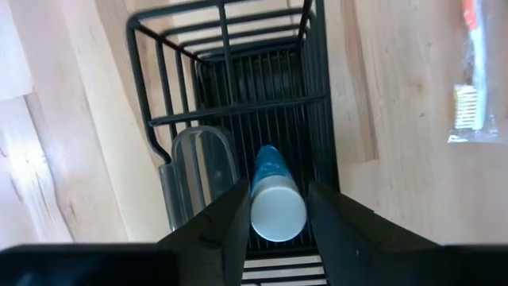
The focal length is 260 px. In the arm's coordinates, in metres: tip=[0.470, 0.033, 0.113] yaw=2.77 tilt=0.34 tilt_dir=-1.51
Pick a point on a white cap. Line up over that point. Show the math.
White cap: at (278, 207)
Where the gripper would land: (280, 190)
Error right in the picture ≈ 0.001 m
Error up in the picture ≈ -0.002 m
Picture right, in the arm's axes = (cos(yaw), sin(yaw)) = (cos(2.77), sin(2.77)) = (-0.932, 0.363)
Picture up, in the arm's axes = (-sin(yaw), cos(yaw)) = (-0.363, -0.932)
Move = error right · picture right + error up · picture up = 0.001 · (-0.932, 0.363) + (-0.002) · (-0.363, -0.932) = (0.000, 0.002) m
Goal = tip + move = (0.470, 0.033) + (0.000, 0.002) = (0.470, 0.035) m
Length of the move = √(0.000² + 0.002²) = 0.002 m
Lined up before the move (within 0.02 m)? 0.002 < 0.02, so yes
